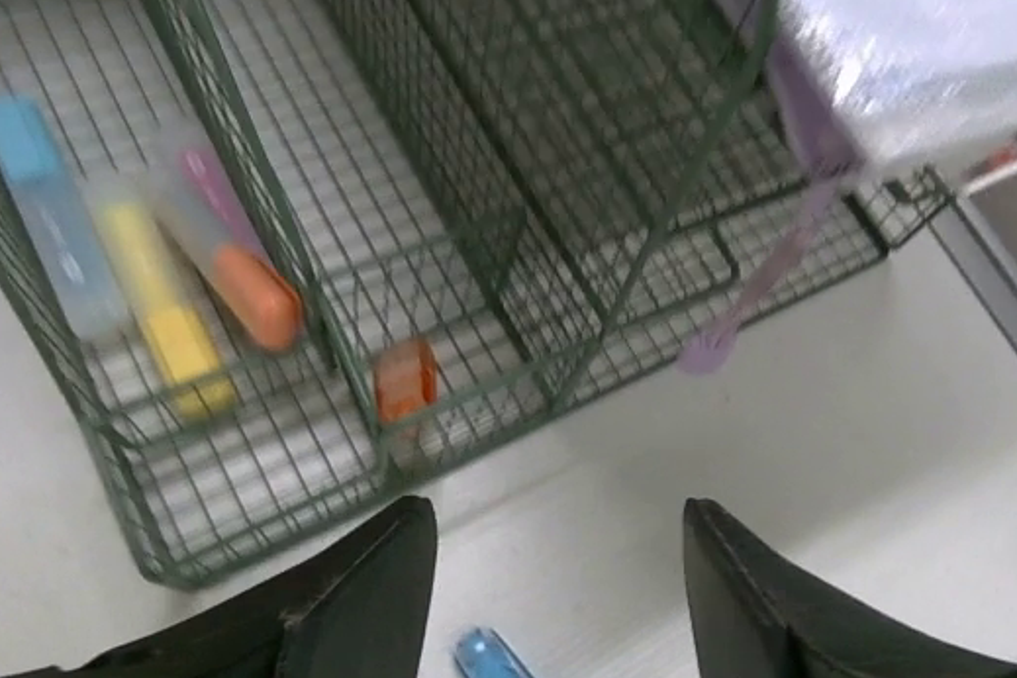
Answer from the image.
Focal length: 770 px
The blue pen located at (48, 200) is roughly 24 millimeters across.
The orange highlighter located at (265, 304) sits 275 millimeters from the camera.
